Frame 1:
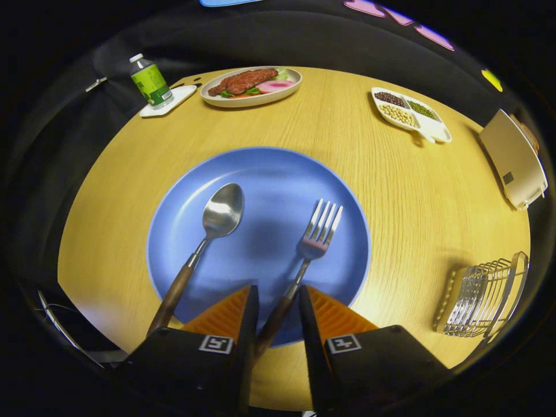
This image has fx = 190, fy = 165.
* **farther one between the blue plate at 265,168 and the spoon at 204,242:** The blue plate
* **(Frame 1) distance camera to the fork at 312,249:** 159mm
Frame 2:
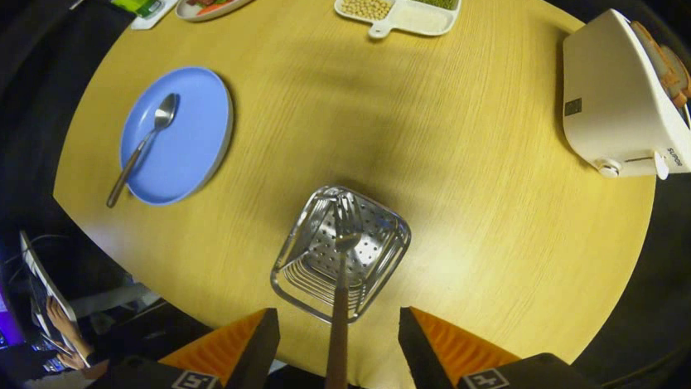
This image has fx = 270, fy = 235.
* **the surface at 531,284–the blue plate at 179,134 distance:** 476mm
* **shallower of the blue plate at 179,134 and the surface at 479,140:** The surface at 479,140
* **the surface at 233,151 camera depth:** 296mm
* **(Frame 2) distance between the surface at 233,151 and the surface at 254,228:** 105mm
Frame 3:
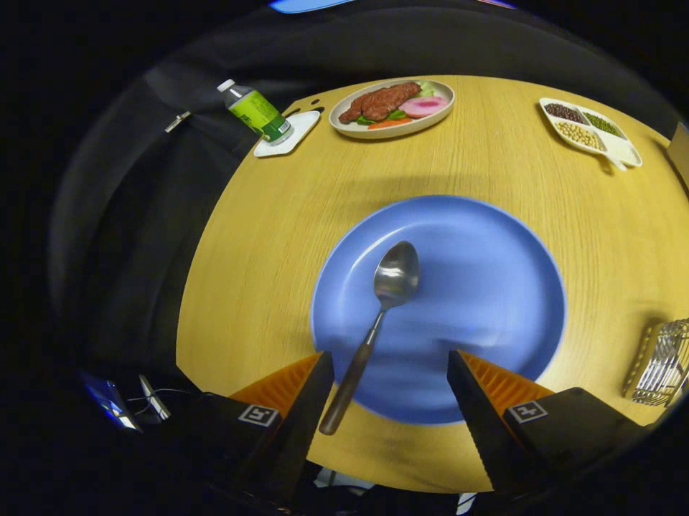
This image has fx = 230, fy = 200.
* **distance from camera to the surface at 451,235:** 183mm
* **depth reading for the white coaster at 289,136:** 403mm
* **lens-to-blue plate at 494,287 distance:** 152mm
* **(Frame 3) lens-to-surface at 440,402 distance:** 134mm
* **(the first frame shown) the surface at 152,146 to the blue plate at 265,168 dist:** 232mm
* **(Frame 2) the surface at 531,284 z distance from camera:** 232mm
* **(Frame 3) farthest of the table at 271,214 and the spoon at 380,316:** The table
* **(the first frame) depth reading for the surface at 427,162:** 201mm
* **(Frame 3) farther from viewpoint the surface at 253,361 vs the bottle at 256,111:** The bottle at 256,111
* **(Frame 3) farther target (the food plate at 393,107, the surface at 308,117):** The surface at 308,117
